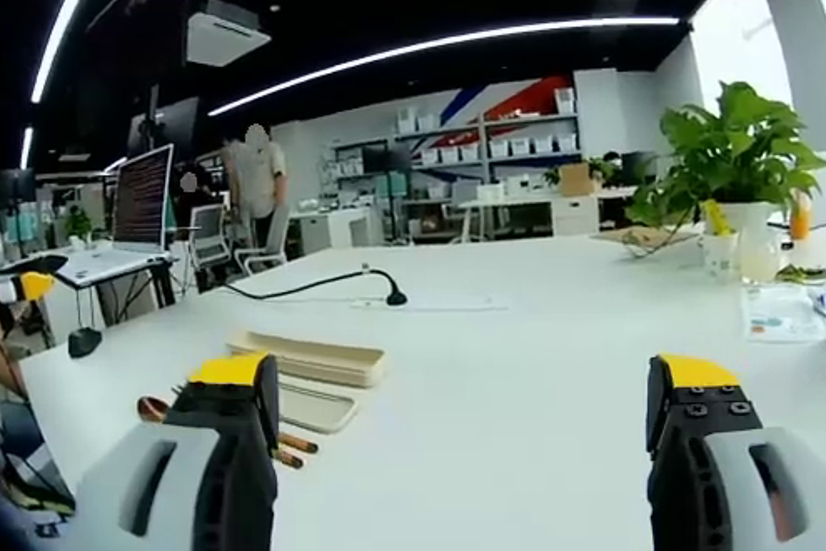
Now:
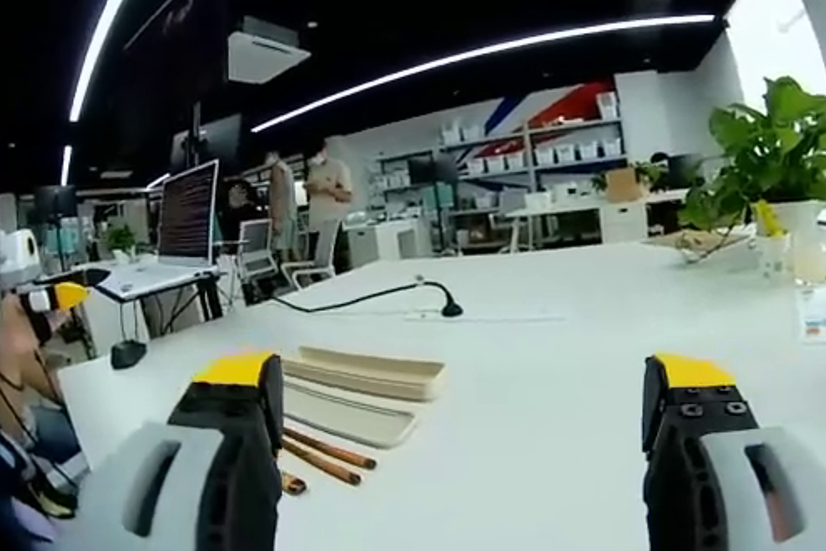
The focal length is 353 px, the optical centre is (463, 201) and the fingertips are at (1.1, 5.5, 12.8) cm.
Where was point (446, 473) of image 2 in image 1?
[386, 458]
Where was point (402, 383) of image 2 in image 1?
[344, 369]
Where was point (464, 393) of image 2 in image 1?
[406, 380]
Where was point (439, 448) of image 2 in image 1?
[384, 435]
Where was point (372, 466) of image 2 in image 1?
[314, 450]
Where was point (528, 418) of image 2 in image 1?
[468, 406]
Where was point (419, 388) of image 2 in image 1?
[360, 374]
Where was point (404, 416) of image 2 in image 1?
[345, 402]
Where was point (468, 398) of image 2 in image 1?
[409, 385]
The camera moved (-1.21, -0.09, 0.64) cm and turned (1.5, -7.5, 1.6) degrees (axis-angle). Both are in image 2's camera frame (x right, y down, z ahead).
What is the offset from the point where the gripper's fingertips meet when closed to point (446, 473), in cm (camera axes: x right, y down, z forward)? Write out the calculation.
Match in image 1: (386, 458)
Lens distortion: too large to triangulate
Depth ≈ 21.2 cm
Right of the camera ≈ -1.3 cm
Down from the camera ≈ 21.0 cm
From the fingertips = (right, down, depth) − fingertips = (-1.3, 21.0, 21.2) − (1.1, 5.5, 12.8) = (-2.4, 15.5, 8.4) cm
Between the fingers? no
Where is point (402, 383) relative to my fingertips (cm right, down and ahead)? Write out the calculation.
Match in image 1: (344, 369)
Lens distortion: too large to triangulate
Depth ≈ 33.6 cm
Right of the camera ≈ -6.4 cm
Down from the camera ≈ 19.4 cm
From the fingertips = (right, down, depth) − fingertips = (-6.4, 19.4, 33.6) − (1.1, 5.5, 12.8) = (-7.5, 13.9, 20.8) cm
Between the fingers? no
